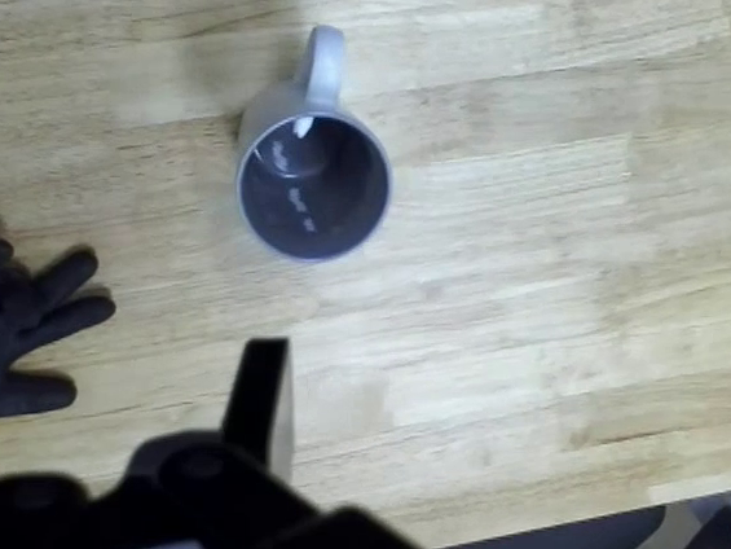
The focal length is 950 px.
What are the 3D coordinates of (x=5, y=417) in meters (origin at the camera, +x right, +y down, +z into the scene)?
(-0.250, 0.099, 0.664)

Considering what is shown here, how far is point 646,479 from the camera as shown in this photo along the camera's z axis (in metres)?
0.778

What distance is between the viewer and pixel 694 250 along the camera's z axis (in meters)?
0.702

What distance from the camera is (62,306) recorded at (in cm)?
63.0

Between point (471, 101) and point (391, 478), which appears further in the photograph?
point (391, 478)

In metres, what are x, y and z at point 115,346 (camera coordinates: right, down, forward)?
(-0.172, 0.049, 0.657)

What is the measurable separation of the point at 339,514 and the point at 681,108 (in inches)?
24.23

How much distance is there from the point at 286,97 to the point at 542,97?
18.8 centimetres

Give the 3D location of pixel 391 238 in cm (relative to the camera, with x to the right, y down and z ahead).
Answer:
(1.8, -2.5, 65.9)

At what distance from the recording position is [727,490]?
0.797m

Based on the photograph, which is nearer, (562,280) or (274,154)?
(274,154)

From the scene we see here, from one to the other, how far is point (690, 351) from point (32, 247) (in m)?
0.489

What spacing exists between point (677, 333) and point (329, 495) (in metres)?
0.295

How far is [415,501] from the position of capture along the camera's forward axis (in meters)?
0.749

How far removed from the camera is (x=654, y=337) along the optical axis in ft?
2.379

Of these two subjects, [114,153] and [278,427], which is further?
[114,153]

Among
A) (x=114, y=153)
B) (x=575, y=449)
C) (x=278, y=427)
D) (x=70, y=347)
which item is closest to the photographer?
(x=278, y=427)

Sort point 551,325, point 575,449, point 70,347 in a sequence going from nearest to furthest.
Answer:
point 70,347
point 551,325
point 575,449

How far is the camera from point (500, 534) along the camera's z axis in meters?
0.776

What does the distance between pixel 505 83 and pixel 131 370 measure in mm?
324

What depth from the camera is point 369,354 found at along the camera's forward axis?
69.0 cm

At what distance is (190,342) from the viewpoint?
26.17 inches

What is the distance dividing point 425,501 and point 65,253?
336 millimetres
